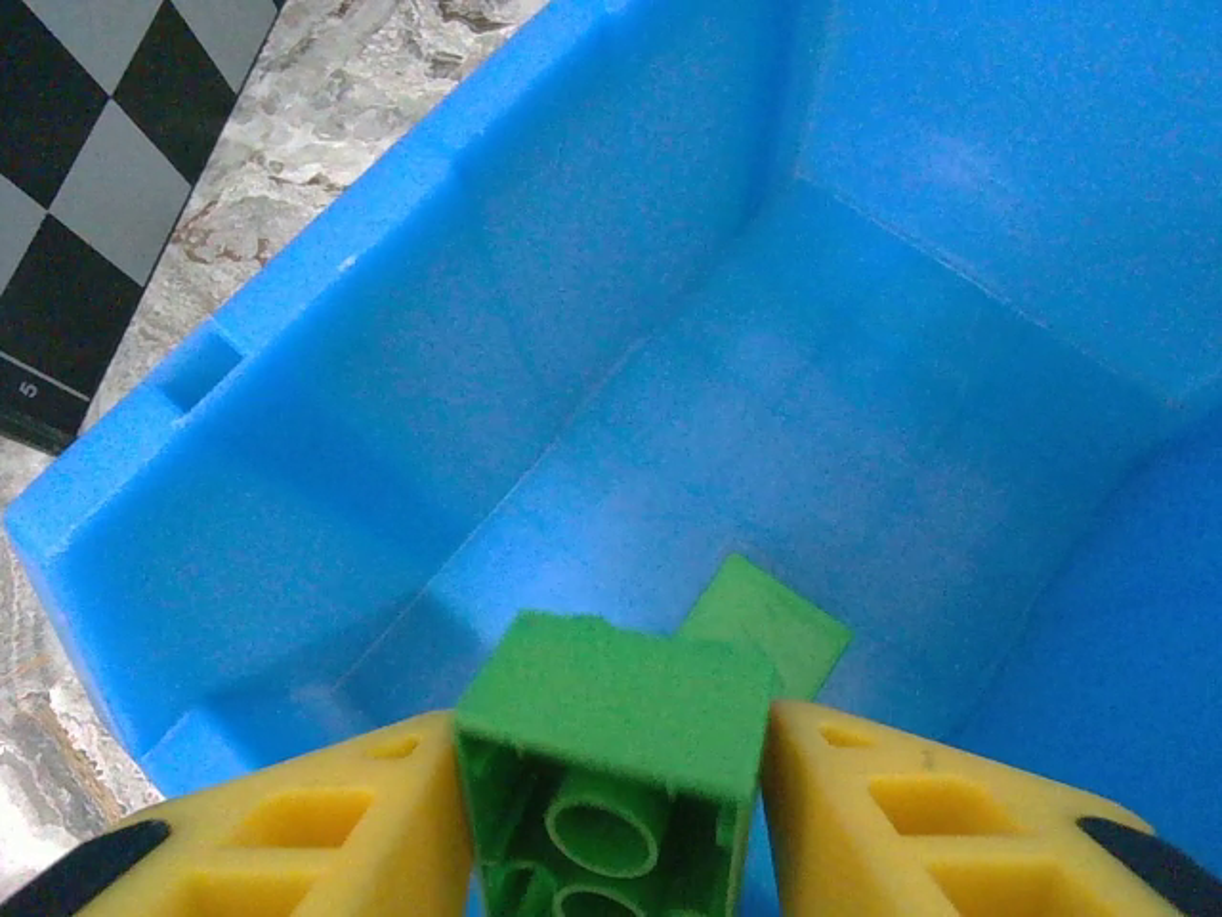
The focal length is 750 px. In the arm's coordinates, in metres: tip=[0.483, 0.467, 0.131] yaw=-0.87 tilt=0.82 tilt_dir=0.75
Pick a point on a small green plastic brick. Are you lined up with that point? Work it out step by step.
Small green plastic brick: pixel (611, 717)
Going straight down, the gripper lands at: (622, 741)
Error right in the picture ≈ 0.001 m
Error up in the picture ≈ 0.002 m
Picture right, in the arm's axes = (cos(yaw), sin(yaw)) = (cos(-0.87), sin(-0.87)) = (0.645, -0.764)
Picture up, in the arm's axes = (-sin(yaw), cos(yaw)) = (0.764, 0.645)
Move = error right · picture right + error up · picture up = 0.001 · (0.645, -0.764) + 0.002 · (0.764, 0.645) = (0.002, 0.001) m
New position = tip + move = (0.483, 0.467) + (0.002, 0.001) = (0.485, 0.468) m
Length of the move = √(0.002² + 0.001²) = 0.002 m
Lined up (within 0.02 m)? 0.002 < 0.02, so yes
